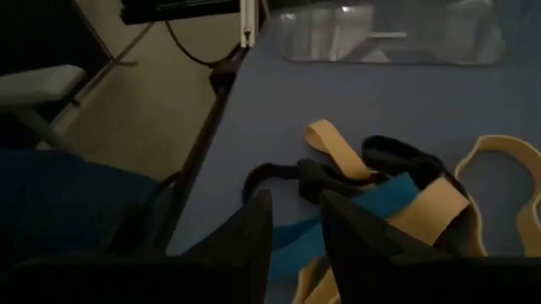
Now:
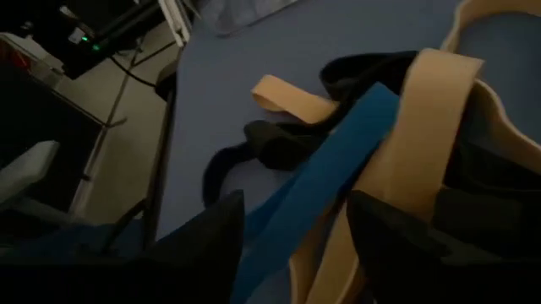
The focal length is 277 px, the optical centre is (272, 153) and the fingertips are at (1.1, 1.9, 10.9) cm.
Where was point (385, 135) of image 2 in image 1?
[400, 209]
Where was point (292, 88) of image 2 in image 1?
[342, 141]
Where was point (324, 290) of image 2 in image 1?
[316, 301]
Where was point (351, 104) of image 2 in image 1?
[383, 177]
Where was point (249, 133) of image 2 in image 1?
[300, 164]
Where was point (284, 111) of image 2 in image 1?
[327, 154]
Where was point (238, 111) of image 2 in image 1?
[286, 135]
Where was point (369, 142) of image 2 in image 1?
[388, 207]
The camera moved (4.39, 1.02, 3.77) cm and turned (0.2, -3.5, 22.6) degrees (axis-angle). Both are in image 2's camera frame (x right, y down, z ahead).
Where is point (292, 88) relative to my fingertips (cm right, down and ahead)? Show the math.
Same point in image 1: (342, 141)
Lens distortion: small
Without the rotation = (342, 141) rotated by (-0.2, 3.5, -22.6) degrees = (350, 112)
Shift in x = 350 - 292 = 58 px
Pixels from centre = 350 - 272 = 78 px
Depth = (focal length · move right - pixels from centre · move ahead) / shift = (277 · 4.39 - 78 · 3.77) / 58 = (1216.03 - 294.06) / 58 = 921.97 / 58 = 15.9 cm
Right of the camera = (x - centre x) · depth / focal length = (292 - 272) · 15.9 / 277 = 1.1 cm
Down from the camera = (y - centre y) · depth / focal length = (88 - 153) · 15.9 / 277 = -3.7 cm
From the fingertips = (right, down, depth) - fingertips = (1.1, -3.7, 15.9) - (1.1, 1.9, 10.9) = (0.0, -5.6, 5.0) cm
Between the fingers? no
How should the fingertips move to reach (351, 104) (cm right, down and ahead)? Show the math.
Same point in image 1: (383, 177)
Lens distortion: small
Without the rotation = (383, 177) rotated by (-0.2, 3.5, -22.6) degrees = (404, 130)
Shift in x = 404 - 351 = 53 px
Pixels from centre = 404 - 272 = 132 px
Depth = (focal length · move right - pixels from centre · move ahead) / shift = (277 · 4.39 - 132 · 3.77) / 53 = (1216.03 - 497.64) / 53 = 718.39 / 53 = 13.6 cm
Right of the camera = (x - centre x) · depth / focal length = (351 - 272) · 13.6 / 277 = 3.9 cm
Down from the camera = (y - centre y) · depth / focal length = (104 - 153) · 13.6 / 277 = -2.4 cm
From the fingertips = (right, down, depth) - fingertips = (3.9, -2.4, 13.6) - (1.1, 1.9, 10.9) = (2.8, -4.3, 2.7) cm
Between the fingers? no
